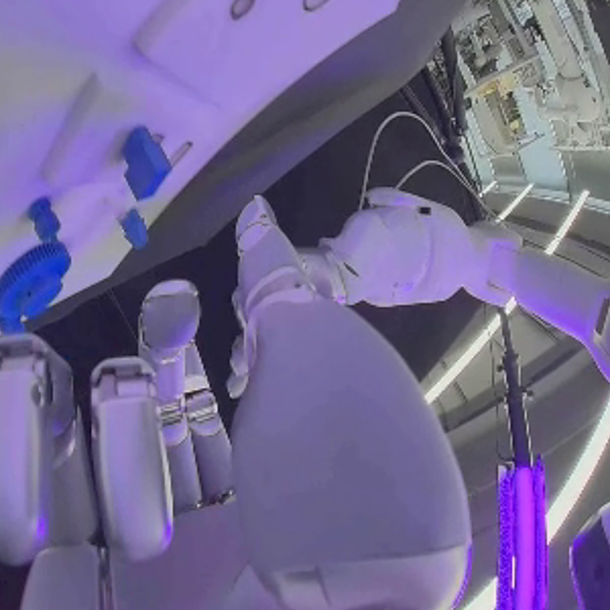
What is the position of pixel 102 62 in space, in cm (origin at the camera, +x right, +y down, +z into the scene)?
(-7.0, -7.6, 6.9)

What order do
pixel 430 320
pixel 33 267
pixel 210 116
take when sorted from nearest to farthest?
1. pixel 33 267
2. pixel 210 116
3. pixel 430 320

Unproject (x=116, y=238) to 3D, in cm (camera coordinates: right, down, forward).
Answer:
(-18.3, -5.7, 22.7)

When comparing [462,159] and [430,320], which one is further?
[430,320]

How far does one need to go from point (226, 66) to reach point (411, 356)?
4.712 ft

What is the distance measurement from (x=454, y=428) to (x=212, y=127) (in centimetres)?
376.5

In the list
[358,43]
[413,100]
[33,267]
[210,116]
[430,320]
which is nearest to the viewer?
[33,267]

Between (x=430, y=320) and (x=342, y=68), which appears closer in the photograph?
(x=342, y=68)

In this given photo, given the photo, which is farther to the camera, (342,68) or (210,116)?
(342,68)

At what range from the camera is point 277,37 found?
0.134 m

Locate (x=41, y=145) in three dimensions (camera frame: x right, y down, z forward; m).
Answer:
(-0.103, -0.057, 0.071)

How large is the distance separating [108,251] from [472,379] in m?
3.725

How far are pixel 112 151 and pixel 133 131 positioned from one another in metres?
0.014

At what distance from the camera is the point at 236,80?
14.8cm

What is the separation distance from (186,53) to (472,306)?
5.759 feet

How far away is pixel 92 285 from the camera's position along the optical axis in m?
0.278

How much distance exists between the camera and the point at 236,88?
0.519 ft

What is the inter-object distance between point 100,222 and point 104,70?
0.434ft

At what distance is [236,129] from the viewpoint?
0.223 m

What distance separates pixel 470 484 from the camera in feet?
7.742

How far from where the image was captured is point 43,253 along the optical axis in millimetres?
120

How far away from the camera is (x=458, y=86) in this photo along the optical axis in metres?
0.546

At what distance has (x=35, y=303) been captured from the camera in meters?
0.127
